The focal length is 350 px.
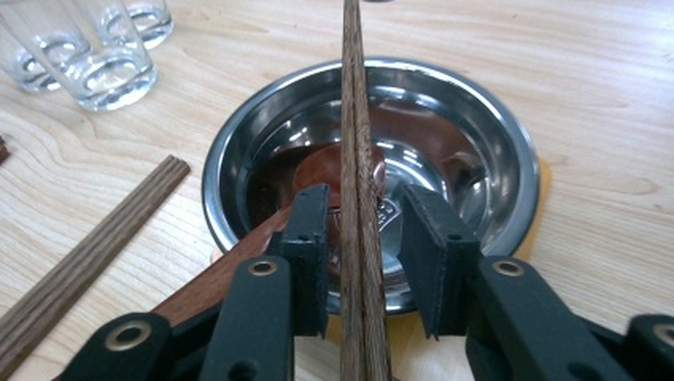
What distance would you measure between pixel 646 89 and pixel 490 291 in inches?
9.72

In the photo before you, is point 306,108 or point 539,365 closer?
point 539,365

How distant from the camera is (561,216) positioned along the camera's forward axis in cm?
17.3

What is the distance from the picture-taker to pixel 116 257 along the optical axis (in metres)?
0.183

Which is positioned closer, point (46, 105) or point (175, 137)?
point (175, 137)

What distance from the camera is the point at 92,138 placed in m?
0.242

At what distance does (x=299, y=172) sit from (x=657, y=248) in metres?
0.172

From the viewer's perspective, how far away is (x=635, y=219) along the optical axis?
6.65 inches

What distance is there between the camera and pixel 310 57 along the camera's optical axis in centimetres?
27.6

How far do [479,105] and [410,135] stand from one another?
3.8 cm

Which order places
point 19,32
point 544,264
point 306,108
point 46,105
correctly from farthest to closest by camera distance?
point 46,105 → point 19,32 → point 306,108 → point 544,264

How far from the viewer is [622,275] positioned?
15.4 cm

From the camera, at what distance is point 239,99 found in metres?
0.253

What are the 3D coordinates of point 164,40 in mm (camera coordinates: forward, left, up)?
(315, 157, 138)

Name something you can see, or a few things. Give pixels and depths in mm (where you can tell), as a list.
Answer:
- steel bowl (477, 119): 160 mm
- dark red wooden spoon (337, 170)

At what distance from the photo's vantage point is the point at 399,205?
18.0 centimetres

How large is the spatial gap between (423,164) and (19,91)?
33.5cm

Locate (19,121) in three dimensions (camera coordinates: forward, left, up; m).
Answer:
(0.262, 0.242, 0.053)
